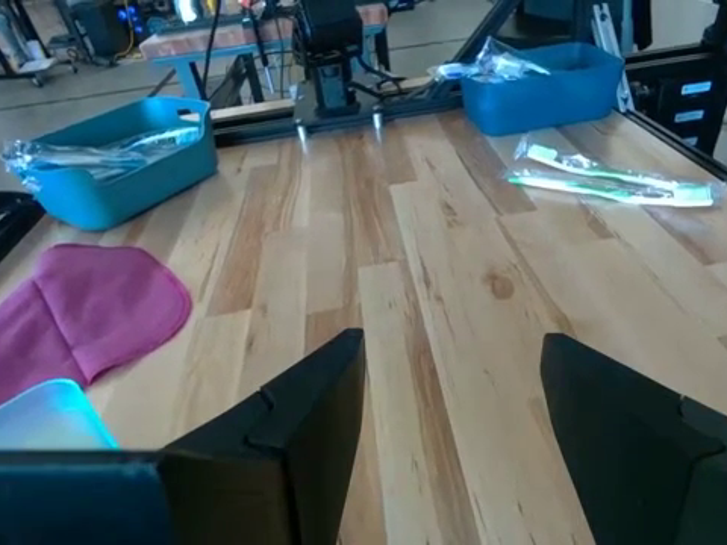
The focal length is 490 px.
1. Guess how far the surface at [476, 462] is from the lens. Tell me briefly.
The depth is 26.0 centimeters.
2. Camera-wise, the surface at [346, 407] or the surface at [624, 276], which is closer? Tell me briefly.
Going with the surface at [346, 407].
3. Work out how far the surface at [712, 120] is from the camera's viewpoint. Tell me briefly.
71.4 centimeters from the camera.
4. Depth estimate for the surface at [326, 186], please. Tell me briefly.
Approximately 56.5 centimeters.
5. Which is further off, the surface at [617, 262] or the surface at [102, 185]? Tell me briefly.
Farther: the surface at [102, 185]
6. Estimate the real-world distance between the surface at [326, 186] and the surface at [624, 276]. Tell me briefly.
33.4 centimeters or so.
